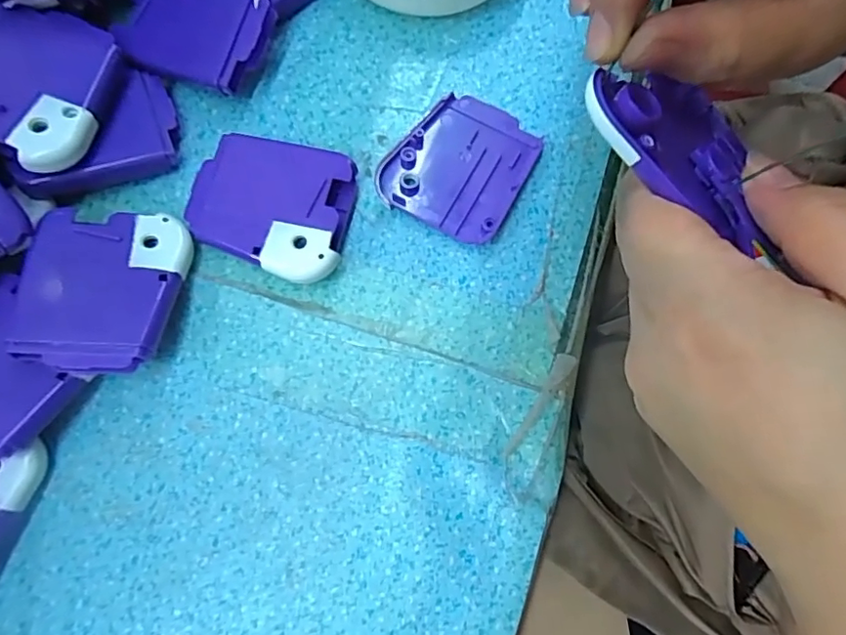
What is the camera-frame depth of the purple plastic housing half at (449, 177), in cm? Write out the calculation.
Opposite edges: (493, 105), (428, 225)
Real size across the view ≈ 5.6 cm
Size in the image = √((493 − 428)² + (225 − 105)²) = 136 px
Focal length ≈ 550 px
Depth = focal length × real size / size in the image = 550 × 5.6 / 136 = 22.6 cm
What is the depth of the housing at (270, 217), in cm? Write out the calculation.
Opposite edges: (192, 184), (348, 227)
Real size across the view ≈ 6.3 cm
Size in the image = √((348 − 192)² + (227 − 184)²) = 162 px
Depth = focal length × real size / size in the image = 550 × 6.3 / 162 = 21.4 cm
